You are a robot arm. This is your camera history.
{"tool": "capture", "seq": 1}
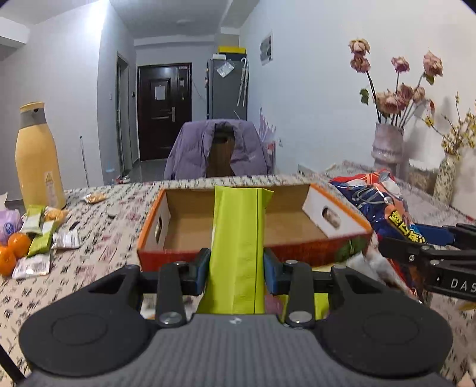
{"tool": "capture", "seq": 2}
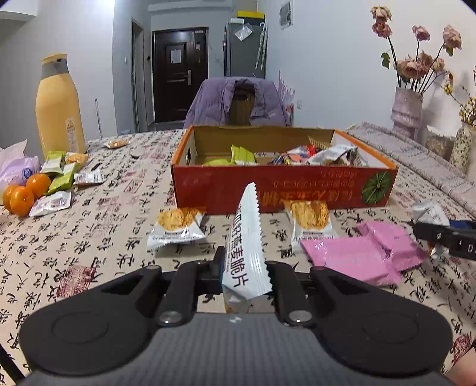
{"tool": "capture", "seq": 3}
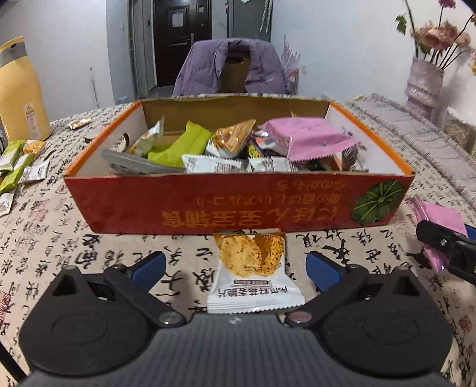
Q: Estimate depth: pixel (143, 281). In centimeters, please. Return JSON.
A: {"result_cm": 10.3}
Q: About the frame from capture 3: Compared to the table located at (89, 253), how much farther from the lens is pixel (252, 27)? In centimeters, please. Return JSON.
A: {"result_cm": 205.2}
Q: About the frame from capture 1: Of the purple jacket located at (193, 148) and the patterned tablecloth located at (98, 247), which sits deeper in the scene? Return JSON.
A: {"result": "purple jacket"}
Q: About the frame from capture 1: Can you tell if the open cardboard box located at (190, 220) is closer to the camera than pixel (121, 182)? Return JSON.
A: {"result": true}
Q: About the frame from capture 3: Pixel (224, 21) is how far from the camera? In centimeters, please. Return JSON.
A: {"result_cm": 332.2}
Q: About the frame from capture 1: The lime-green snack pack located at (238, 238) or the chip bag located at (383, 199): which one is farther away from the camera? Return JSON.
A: {"result": "chip bag"}
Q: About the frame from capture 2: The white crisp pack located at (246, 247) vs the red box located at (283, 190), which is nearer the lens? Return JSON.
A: {"result": "white crisp pack"}
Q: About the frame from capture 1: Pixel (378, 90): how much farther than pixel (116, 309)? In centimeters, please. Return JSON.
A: {"result_cm": 74.0}
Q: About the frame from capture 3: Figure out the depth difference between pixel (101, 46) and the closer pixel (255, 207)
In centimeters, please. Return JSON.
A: {"result_cm": 153.5}
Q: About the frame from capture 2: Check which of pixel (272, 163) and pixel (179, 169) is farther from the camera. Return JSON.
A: {"result": "pixel (272, 163)"}
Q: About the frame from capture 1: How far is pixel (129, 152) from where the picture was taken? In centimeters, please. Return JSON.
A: {"result_cm": 372.2}
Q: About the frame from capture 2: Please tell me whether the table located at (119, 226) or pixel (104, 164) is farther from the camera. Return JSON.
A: {"result": "pixel (104, 164)"}
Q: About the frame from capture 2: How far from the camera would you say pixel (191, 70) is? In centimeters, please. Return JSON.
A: {"result_cm": 398.4}
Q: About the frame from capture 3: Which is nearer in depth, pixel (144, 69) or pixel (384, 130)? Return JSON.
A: {"result": "pixel (384, 130)"}
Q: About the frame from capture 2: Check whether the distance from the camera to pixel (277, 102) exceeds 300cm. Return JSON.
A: {"result": false}
